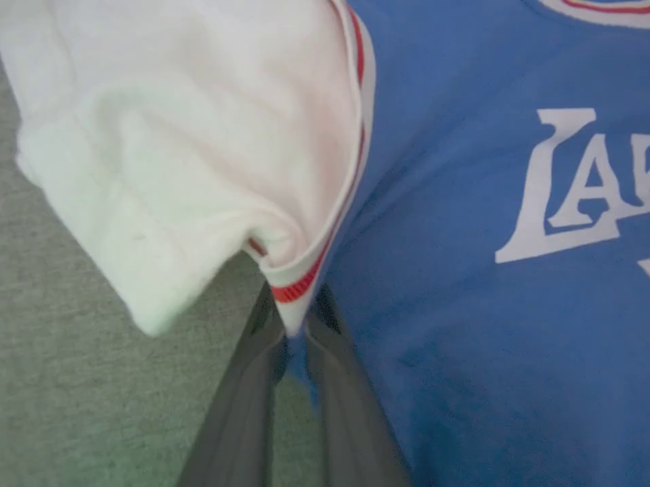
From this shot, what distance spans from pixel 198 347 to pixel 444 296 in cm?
7.4

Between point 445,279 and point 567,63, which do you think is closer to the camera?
point 445,279

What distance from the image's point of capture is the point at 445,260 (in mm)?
109

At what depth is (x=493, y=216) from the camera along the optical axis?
4.53 inches

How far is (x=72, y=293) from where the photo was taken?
0.082 meters

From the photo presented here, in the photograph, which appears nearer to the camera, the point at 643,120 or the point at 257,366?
the point at 257,366

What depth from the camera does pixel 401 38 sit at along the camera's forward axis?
117 mm

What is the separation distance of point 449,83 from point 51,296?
0.140m

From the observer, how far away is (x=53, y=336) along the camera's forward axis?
3.14 inches

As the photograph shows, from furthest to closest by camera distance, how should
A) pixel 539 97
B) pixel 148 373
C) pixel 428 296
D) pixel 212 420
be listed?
1. pixel 539 97
2. pixel 428 296
3. pixel 148 373
4. pixel 212 420

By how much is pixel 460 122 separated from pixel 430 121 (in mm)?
12

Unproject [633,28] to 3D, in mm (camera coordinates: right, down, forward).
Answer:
(136, -95, 141)

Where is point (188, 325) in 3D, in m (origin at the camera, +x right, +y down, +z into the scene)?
(-0.036, 0.022, 0.086)

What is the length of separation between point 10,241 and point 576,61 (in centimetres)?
20.8

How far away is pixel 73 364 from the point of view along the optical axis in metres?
0.079

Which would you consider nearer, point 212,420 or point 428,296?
point 212,420

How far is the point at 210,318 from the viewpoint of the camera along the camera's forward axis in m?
0.087

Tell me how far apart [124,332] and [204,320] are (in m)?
0.020

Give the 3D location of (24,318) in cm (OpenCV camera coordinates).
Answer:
(-7.7, 2.0, 7.9)

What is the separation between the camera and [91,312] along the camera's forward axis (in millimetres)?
82

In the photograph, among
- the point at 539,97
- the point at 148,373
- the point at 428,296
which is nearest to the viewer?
the point at 148,373

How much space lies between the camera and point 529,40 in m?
0.130

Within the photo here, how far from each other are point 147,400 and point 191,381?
12mm
